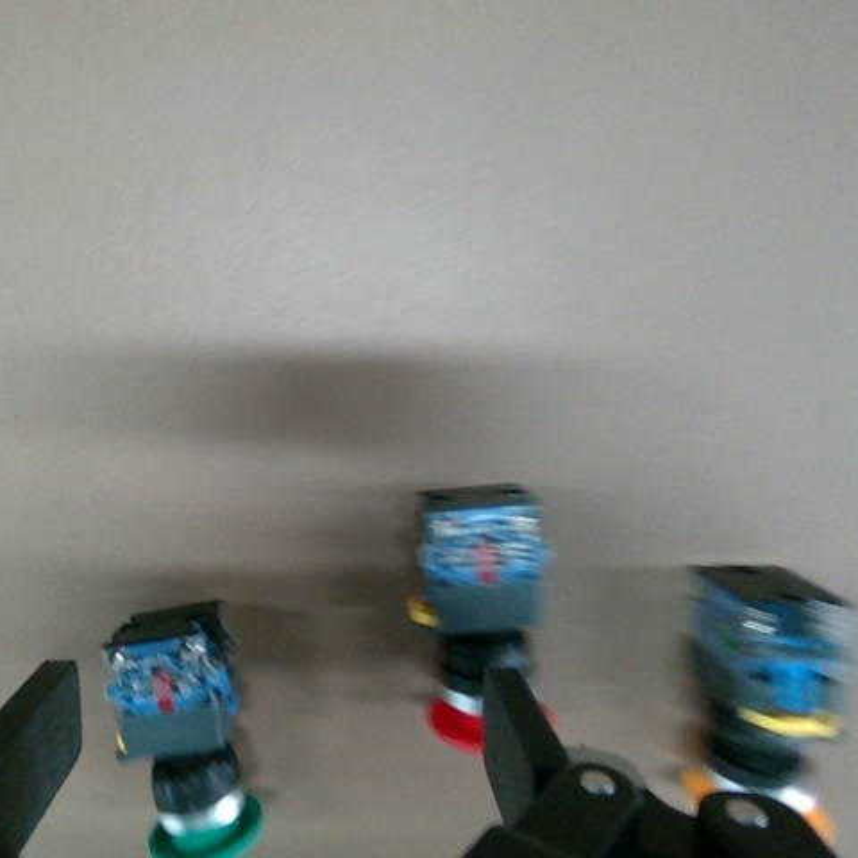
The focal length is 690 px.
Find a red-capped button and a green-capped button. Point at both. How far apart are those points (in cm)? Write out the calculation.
Red-capped button: at (481, 610), depth ≈ 20.4 cm
Green-capped button: at (183, 733), depth ≈ 21.4 cm
Difference across the image ≈ 10.0 cm
Depth difference = 21.4 - 20.4 = 1.0 cm
Straight-line distance = sqrt(difference across the image^2 + depth difference^2) = sqrt(10.0^2 + 1.0^2) = 10.0 cm
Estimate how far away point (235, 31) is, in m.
0.208
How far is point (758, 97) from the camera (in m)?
0.206
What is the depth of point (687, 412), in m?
0.222
